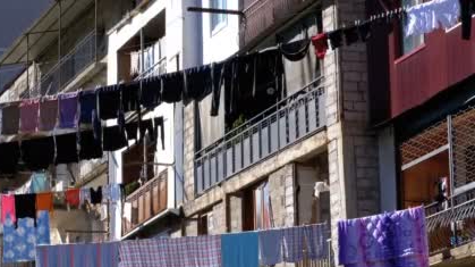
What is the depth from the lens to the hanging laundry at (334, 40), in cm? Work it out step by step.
Opposite edges: (335, 29), (335, 48)
True size across the view ≈ 27.5 cm
Apparent size = 48 - 29 = 19 px
Focal length ≈ 1710 px
Depth = focal length × true size / apparent size = 1710 × 27.5 / 19 = 2475.0 cm
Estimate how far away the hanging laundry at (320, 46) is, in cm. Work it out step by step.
Opposite edges: (319, 33), (321, 59)
True size across the view ≈ 38.2 cm
Apparent size = √((321 - 319)² + (59 - 33)²) = 26 px
Depth = focal length × true size / apparent size = 1710 × 38.2 / 26 = 2512.4 cm
